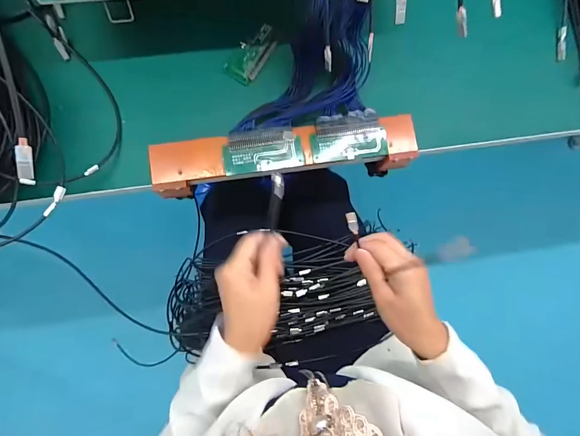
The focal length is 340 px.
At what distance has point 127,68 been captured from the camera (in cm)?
44.9

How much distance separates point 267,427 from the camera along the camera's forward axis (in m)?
0.271

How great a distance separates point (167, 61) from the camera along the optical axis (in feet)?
1.510

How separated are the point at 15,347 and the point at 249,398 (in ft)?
5.371

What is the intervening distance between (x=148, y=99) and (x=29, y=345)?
60.79 inches

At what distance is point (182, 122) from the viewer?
0.494m

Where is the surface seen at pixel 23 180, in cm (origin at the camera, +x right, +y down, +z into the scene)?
(-28.4, -4.0, 36.2)

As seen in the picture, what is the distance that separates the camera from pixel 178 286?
2.059 ft

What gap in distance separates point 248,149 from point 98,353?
65.29 inches

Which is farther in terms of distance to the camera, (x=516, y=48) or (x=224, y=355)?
(x=516, y=48)

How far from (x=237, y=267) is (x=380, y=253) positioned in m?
0.151

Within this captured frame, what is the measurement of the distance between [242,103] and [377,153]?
8.22 inches

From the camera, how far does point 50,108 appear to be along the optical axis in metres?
0.428

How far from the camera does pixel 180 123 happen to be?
19.45 inches

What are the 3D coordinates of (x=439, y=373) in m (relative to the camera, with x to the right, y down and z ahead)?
(0.156, 0.162, 0.355)

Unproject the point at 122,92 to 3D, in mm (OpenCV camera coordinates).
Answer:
(-225, -168, 455)

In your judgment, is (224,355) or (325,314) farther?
(325,314)

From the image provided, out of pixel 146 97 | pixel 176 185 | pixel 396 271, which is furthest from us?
pixel 146 97

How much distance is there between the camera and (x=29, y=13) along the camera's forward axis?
0.421 metres

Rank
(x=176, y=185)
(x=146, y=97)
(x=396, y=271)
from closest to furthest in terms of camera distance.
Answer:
(x=396, y=271) < (x=176, y=185) < (x=146, y=97)

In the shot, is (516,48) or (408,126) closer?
(408,126)

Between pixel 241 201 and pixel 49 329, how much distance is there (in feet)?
4.440

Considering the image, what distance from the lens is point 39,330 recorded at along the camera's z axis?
145.3 centimetres
